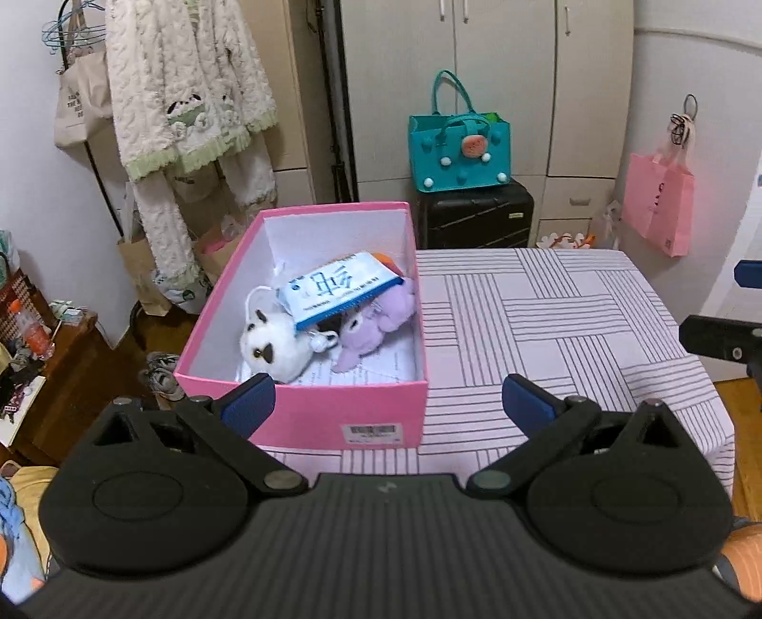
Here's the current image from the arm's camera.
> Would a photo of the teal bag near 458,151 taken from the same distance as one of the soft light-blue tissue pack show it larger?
yes
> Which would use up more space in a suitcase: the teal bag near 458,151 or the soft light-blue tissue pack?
the teal bag
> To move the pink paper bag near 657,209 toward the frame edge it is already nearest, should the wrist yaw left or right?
left
